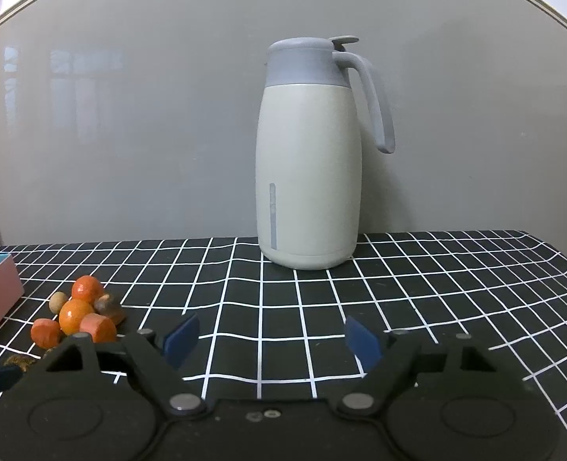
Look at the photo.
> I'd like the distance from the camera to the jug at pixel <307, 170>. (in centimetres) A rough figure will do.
30cm, roughly.
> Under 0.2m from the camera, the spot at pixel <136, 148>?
No.
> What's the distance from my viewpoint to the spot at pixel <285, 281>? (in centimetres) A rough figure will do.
Maybe 32cm.
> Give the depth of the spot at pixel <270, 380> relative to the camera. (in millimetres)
Roughly 192mm from the viewpoint.
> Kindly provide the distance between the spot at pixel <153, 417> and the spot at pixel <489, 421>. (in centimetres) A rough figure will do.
My estimate is 7cm.
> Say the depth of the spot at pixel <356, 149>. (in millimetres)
Roughly 310mm.
